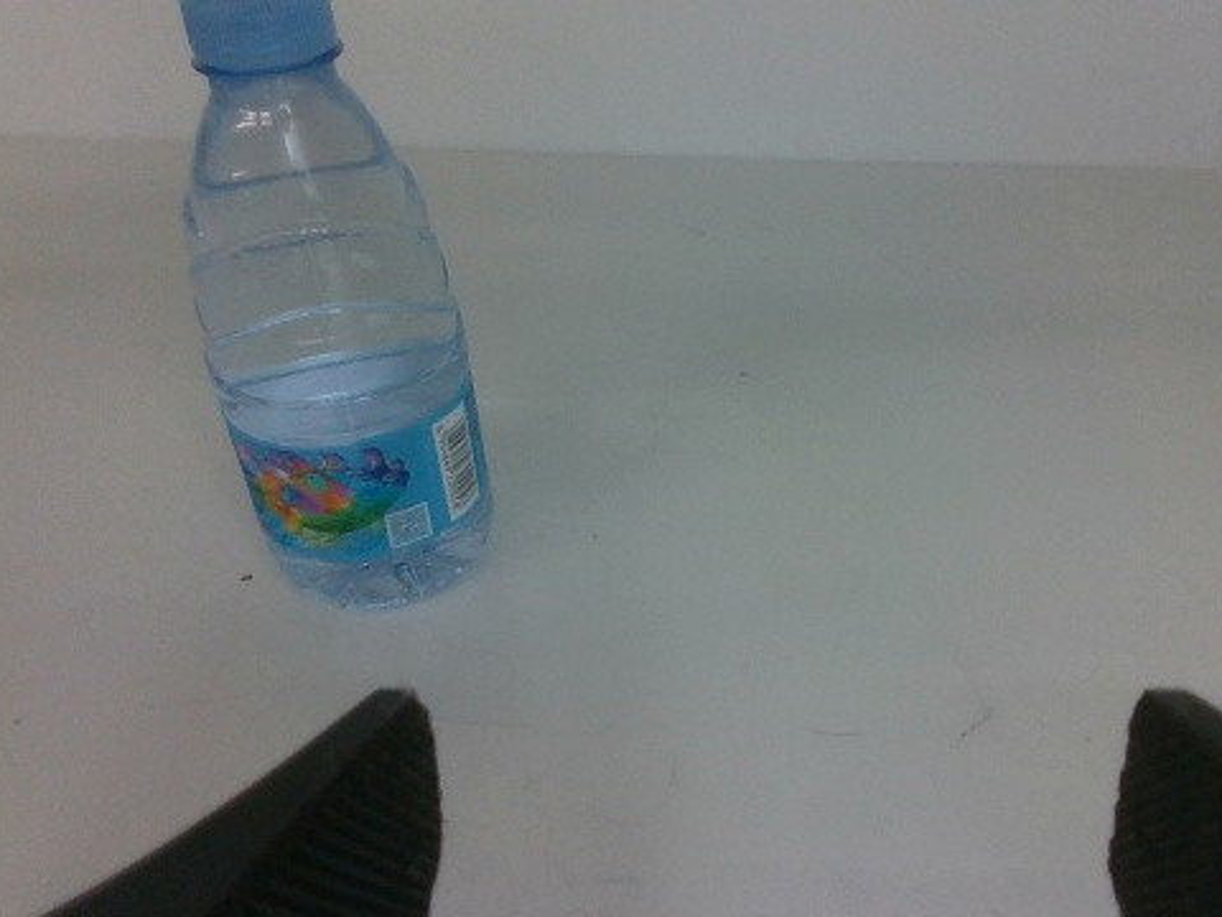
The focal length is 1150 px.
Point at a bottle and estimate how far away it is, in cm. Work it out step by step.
Position in the image: (334, 345)
Opposite edges: (201, 320), (446, 271)
Apparent size = sqrt((446 - 201)^2 + (320 - 271)^2) = 250 px
True size: about 6.0 cm
Distance = focal length * true size / apparent size = 1150 * 6.0 / 250 = 27.6 cm
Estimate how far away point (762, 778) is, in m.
0.288
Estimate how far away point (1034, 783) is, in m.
0.287
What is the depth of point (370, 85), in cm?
61.6
